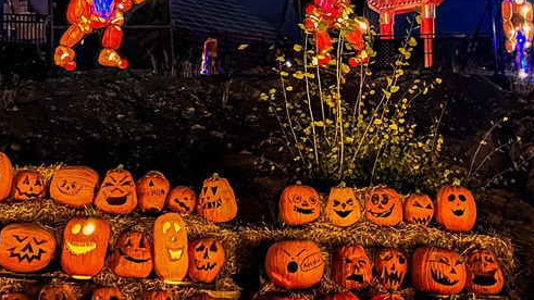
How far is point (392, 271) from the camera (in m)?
5.285
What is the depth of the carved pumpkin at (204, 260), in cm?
514.8
